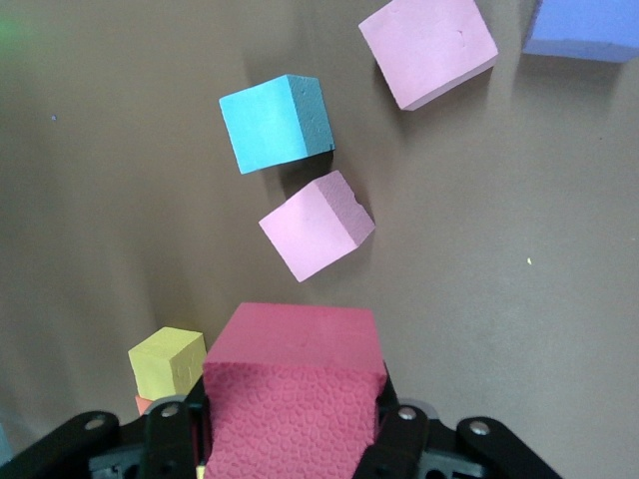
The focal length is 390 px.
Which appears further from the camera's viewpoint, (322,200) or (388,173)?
(388,173)

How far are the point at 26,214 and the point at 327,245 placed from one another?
0.454 metres

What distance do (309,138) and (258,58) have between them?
0.104 m

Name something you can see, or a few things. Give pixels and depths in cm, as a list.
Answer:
- red block (295, 384): 12.5 cm

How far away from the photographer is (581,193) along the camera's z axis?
27.5 cm

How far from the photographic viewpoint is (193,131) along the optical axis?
37.8 centimetres

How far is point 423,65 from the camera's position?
23.4 cm

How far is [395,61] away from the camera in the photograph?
0.784 feet

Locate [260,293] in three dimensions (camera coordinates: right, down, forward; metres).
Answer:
(-0.066, 0.053, 0.410)

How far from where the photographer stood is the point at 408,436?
0.336 ft

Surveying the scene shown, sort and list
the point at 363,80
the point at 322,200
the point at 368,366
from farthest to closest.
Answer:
1. the point at 363,80
2. the point at 322,200
3. the point at 368,366

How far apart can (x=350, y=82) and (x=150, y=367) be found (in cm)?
35.7

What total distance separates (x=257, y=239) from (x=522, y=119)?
253 millimetres

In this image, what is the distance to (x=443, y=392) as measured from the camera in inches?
14.42

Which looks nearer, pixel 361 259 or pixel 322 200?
pixel 322 200

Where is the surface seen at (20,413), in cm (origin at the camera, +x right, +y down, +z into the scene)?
(-53.9, 30.3, 68.5)

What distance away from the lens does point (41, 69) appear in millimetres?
424

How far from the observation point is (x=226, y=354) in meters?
0.130
